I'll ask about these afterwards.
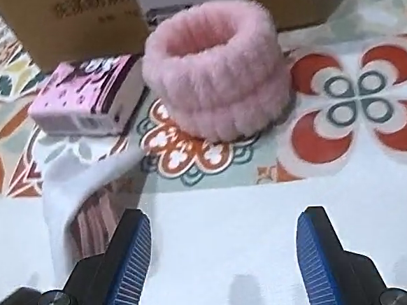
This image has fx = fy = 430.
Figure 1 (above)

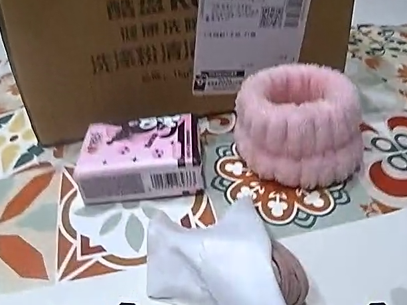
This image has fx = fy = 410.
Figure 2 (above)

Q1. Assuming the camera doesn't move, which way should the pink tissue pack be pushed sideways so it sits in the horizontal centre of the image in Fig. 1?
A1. right

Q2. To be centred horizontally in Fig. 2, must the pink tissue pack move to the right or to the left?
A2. right

